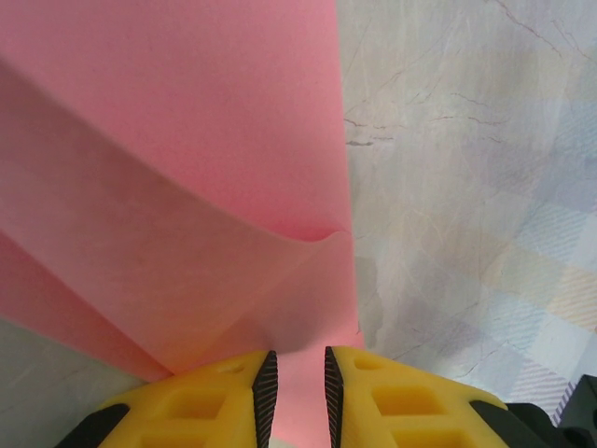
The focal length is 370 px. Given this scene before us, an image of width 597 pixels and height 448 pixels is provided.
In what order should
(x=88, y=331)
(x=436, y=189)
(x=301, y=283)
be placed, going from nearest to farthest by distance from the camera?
(x=88, y=331)
(x=301, y=283)
(x=436, y=189)

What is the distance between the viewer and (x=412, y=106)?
0.095 metres

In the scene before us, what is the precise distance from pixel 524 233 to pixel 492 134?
0.083 m

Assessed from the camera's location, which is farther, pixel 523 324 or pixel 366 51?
pixel 523 324

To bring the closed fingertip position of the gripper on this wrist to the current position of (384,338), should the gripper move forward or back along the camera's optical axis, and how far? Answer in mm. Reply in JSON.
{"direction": "forward", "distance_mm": 34}

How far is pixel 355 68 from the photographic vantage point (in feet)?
0.258

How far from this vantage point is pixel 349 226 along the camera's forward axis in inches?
3.72

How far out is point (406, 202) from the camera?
0.108 m

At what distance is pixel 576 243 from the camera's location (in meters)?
0.265

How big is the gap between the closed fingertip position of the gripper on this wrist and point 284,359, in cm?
0.4

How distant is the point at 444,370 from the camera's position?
0.582 ft

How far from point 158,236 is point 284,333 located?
0.043 metres

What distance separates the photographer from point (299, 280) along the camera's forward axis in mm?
88

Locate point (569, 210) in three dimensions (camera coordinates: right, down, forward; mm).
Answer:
(171, -9, 224)

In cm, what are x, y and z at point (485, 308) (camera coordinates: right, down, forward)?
(9.8, 4.2, 18.4)

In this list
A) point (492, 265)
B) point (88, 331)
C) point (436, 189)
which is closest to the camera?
point (88, 331)

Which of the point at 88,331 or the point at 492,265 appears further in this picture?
the point at 492,265

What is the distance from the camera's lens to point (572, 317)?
36.2 centimetres

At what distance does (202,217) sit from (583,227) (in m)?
0.298

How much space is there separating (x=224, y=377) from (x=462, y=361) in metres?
0.161

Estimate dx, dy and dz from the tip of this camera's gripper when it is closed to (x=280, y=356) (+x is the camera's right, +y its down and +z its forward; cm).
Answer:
(-0.4, -0.2, 0.1)

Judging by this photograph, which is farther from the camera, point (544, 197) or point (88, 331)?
point (544, 197)

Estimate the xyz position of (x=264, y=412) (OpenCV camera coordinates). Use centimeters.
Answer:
(-0.6, 4.2, 8.1)

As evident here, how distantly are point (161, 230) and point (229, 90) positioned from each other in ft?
0.087

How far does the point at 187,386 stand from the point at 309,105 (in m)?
0.060

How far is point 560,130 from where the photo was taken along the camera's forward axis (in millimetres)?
169

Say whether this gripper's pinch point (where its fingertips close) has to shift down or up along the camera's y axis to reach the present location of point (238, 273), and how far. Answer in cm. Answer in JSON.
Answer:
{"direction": "up", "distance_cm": 2.5}
